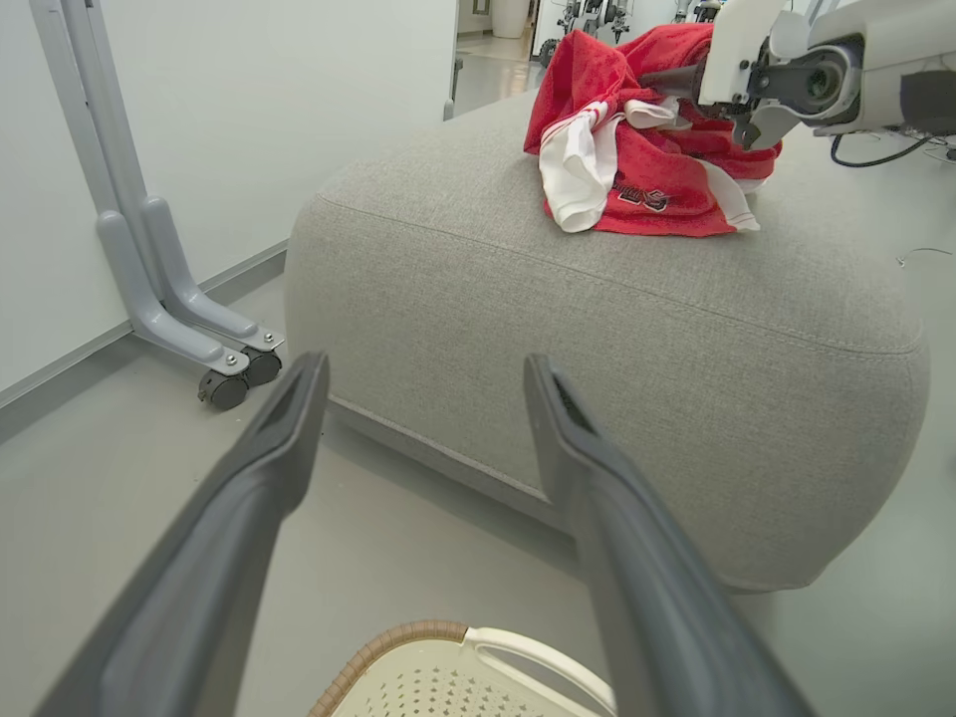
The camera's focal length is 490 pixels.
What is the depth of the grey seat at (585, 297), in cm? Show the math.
Physical size ≈ 50.1 cm
Edge pixels: (317, 194), (920, 427)
Size in pixels = √((920 - 317)² + (427 - 194)²) = 646 px
Depth = focal length × physical size / size in pixels = 490 × 50.1 / 646 = 38.0 cm
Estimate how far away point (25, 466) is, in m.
0.578
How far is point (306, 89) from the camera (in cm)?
85.7
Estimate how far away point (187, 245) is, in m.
0.749
